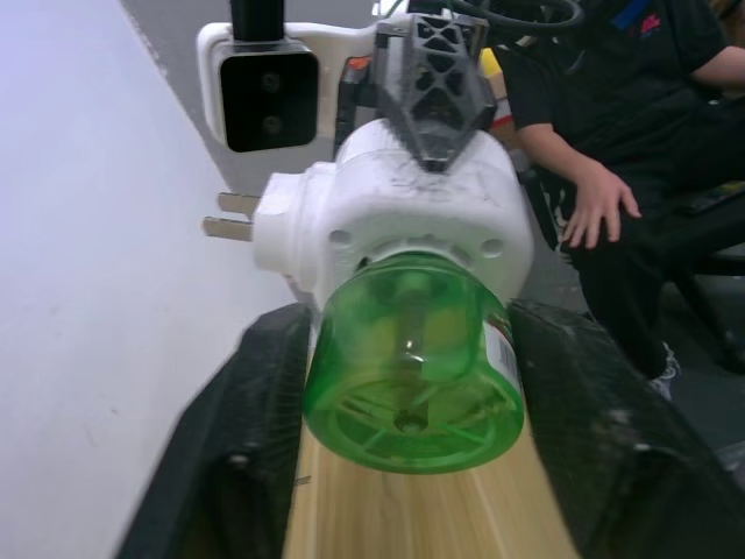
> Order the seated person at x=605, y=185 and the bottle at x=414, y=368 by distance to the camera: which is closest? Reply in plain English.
Looking at the seated person at x=605, y=185 and the bottle at x=414, y=368, what sits nearer the lens is the bottle.
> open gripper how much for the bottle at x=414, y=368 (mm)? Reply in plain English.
To grasp the bottle at x=414, y=368, the gripper must open about 36 mm.
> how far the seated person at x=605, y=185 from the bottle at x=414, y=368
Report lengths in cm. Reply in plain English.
The direct distance between the seated person at x=605, y=185 and the bottle at x=414, y=368 works out to 91.5 cm.
